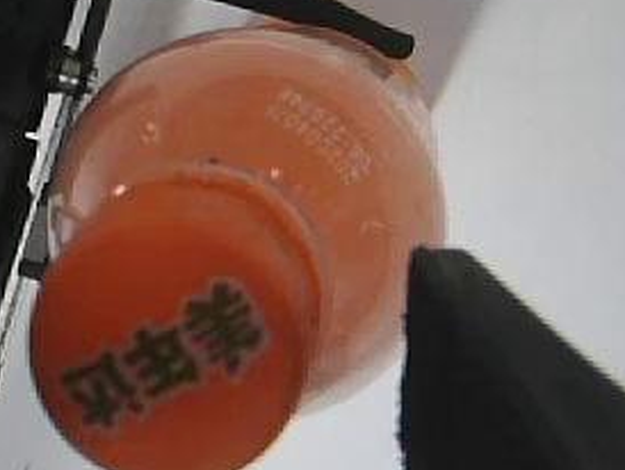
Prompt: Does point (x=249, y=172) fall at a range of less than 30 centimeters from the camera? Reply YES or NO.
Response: YES

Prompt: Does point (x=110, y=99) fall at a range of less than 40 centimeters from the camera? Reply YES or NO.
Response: YES

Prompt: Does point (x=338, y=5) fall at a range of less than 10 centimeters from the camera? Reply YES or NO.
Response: NO

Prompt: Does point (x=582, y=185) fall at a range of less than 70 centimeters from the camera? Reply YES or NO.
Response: YES

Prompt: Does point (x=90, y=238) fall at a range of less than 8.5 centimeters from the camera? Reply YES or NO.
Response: NO

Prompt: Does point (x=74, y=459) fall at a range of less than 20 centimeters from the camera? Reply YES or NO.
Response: NO

